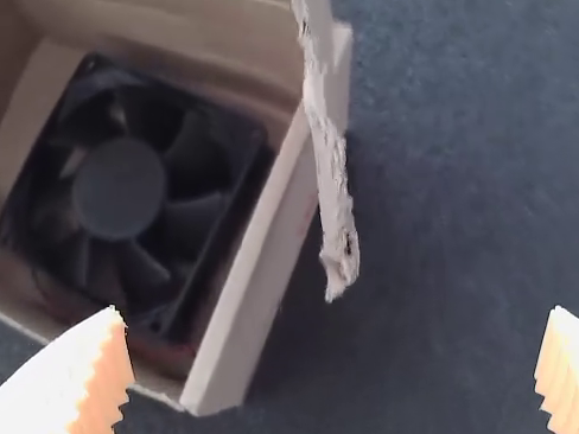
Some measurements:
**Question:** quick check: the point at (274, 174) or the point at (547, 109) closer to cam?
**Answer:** the point at (274, 174)

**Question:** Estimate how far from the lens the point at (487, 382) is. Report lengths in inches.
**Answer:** 10.0 inches

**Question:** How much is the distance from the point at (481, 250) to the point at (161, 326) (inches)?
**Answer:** 5.3 inches

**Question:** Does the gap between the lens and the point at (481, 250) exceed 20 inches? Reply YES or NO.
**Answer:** NO

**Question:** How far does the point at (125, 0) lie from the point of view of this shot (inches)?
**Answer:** 9.4 inches

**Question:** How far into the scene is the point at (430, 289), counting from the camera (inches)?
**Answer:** 10.5 inches

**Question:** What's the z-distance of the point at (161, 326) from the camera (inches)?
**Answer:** 9.5 inches

